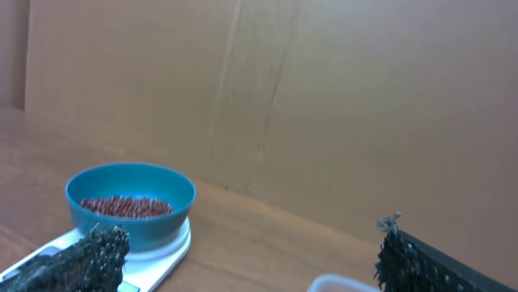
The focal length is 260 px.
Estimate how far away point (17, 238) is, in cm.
36.5
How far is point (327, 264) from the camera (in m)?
0.472
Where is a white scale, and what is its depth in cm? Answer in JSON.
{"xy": [150, 264], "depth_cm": 34.6}
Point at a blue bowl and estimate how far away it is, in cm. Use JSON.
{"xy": [135, 179], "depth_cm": 44.0}
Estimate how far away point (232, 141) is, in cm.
65.2
